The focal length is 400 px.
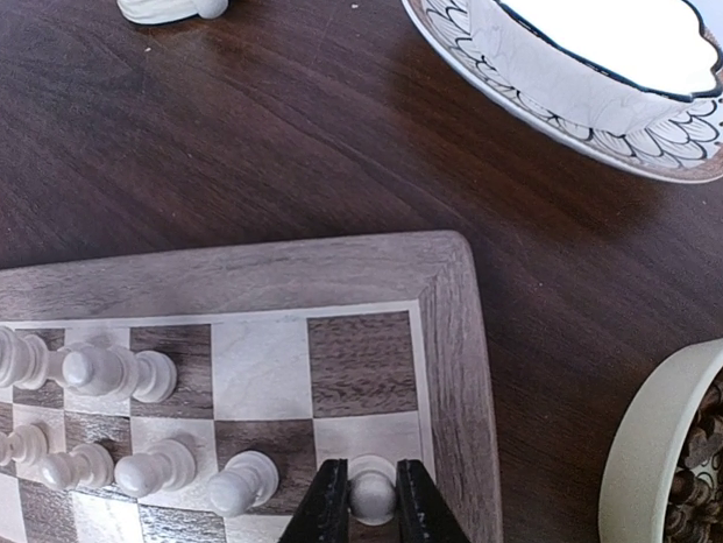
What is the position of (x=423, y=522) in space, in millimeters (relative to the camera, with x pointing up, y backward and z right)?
(-48, -65, 12)

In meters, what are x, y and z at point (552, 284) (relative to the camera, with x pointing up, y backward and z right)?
(-0.005, -0.145, 0.076)

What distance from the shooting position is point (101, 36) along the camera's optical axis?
7.52 inches

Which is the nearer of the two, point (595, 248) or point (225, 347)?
point (225, 347)

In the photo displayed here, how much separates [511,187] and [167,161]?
153 millimetres

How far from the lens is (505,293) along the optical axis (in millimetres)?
145

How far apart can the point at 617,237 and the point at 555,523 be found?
0.124 metres

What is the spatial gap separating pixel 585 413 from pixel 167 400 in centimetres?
15.1

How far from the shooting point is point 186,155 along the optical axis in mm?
162

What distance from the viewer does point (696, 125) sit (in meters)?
0.147

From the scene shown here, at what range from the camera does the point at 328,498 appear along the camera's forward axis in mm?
74

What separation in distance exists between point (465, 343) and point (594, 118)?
0.113 metres

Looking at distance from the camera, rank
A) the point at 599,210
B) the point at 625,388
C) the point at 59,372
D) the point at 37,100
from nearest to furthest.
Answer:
the point at 59,372 < the point at 625,388 < the point at 599,210 < the point at 37,100

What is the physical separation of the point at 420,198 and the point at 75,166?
0.174m

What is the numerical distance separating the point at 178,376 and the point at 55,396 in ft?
0.181

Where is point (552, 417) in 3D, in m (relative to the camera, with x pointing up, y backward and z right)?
(-0.056, -0.131, 0.072)

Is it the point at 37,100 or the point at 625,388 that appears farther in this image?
the point at 37,100

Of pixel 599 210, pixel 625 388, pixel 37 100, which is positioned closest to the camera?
pixel 625 388

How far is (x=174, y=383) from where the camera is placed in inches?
4.33

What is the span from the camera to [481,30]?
0.145 m

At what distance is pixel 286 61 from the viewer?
6.96 inches

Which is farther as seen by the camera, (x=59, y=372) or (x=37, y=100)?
(x=37, y=100)

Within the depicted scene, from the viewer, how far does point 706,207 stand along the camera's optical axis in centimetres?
15.7
